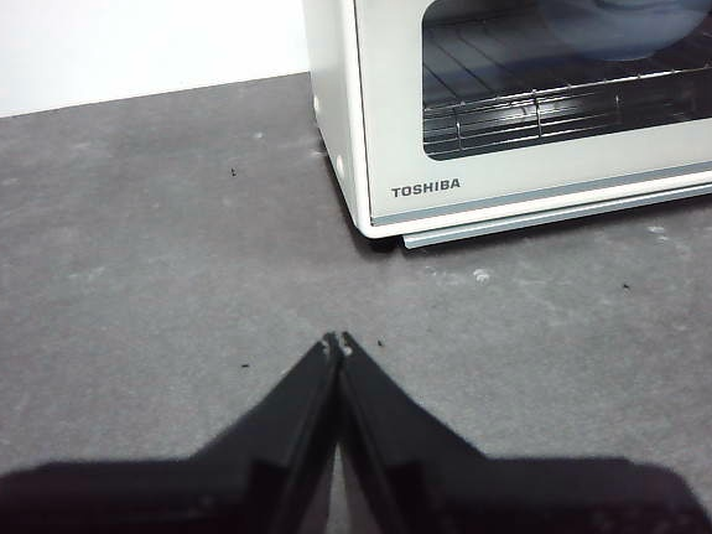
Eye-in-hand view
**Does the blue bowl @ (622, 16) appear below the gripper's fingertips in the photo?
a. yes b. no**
b

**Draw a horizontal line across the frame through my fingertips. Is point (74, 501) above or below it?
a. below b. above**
a

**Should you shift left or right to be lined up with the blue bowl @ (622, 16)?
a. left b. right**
b

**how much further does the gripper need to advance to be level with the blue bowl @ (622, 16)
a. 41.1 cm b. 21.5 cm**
b

